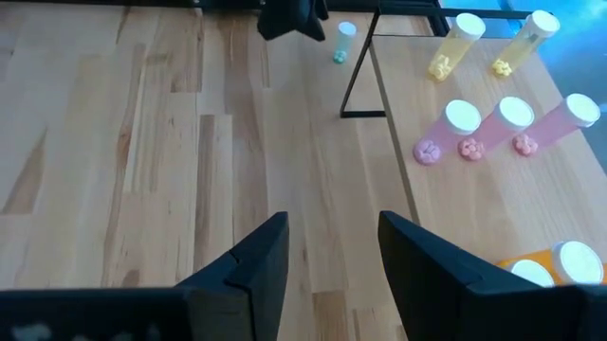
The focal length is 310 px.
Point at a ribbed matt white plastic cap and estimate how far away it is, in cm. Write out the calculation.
Location: (469, 25)
Endpoints: (455, 22), (484, 31)
Size in pixels = √((484 - 455)² + (31 - 22)²) = 30 px
Physical size ≈ 2.7 cm
Depth = focal length × physical size / size in pixels = 310 × 2.7 / 30 = 27.9 cm
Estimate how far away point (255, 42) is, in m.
0.499
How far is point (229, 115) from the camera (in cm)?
43.5
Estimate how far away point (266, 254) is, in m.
0.072
